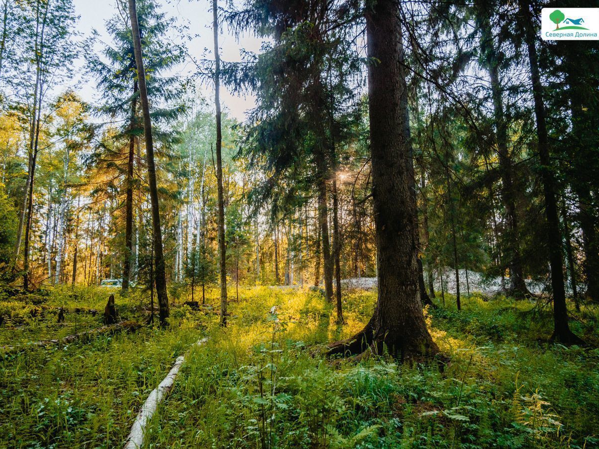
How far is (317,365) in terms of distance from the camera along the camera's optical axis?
4.09 meters

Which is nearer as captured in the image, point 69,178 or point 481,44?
point 481,44

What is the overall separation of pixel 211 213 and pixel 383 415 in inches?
835

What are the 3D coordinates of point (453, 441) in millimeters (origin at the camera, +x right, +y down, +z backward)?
(1317, 1860, -2255)

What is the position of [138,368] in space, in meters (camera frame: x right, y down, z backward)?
(-2.74, 2.45, -4.36)

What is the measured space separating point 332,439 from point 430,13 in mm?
7339

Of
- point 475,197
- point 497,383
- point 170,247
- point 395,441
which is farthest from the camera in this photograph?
point 170,247

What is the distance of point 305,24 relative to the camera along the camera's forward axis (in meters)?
4.47

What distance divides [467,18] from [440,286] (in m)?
14.9

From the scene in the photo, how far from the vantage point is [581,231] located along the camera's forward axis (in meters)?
7.90

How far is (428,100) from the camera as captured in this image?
557 cm

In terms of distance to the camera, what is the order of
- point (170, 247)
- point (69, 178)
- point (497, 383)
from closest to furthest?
point (497, 383) → point (170, 247) → point (69, 178)

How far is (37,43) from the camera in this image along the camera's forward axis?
1099 centimetres

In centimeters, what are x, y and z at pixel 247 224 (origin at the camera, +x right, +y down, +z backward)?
(-170, -1, -842)

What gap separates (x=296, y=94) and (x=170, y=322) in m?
6.84

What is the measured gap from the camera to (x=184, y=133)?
69.8ft

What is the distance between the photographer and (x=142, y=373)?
3.89 m

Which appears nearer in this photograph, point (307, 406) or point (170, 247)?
point (307, 406)

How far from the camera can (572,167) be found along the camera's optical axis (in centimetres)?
649

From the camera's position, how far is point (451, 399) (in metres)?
3.05

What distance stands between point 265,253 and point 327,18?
2645 centimetres

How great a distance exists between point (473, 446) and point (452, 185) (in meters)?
6.66

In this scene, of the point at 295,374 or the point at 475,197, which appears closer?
the point at 295,374
